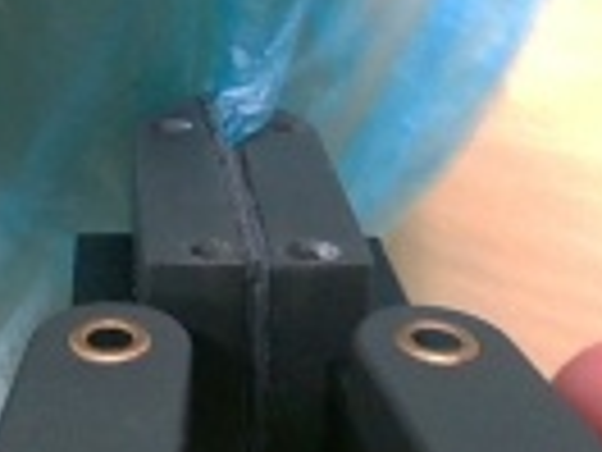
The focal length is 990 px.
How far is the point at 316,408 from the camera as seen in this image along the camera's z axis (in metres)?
0.085

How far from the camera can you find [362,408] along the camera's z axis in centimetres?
7.2

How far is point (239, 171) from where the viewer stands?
0.098 metres

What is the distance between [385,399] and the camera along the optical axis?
0.069 m

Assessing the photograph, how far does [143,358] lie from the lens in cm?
6.9

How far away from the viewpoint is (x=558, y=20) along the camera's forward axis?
29.6 cm
